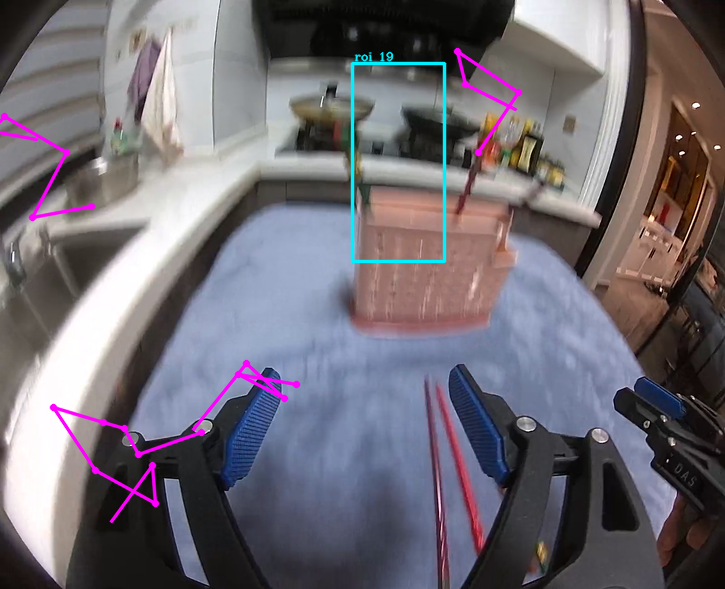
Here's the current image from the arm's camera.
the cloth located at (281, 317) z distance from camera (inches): 13
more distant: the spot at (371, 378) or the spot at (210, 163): spot at (210, 163)
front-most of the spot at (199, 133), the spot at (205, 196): spot at (205, 196)
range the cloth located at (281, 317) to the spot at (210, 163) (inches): 26
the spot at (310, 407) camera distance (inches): 9
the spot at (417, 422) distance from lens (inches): 9
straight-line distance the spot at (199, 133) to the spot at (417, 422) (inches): 35
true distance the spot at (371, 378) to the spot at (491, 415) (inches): 8
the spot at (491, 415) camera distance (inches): 3
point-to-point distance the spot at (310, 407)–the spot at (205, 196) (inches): 19
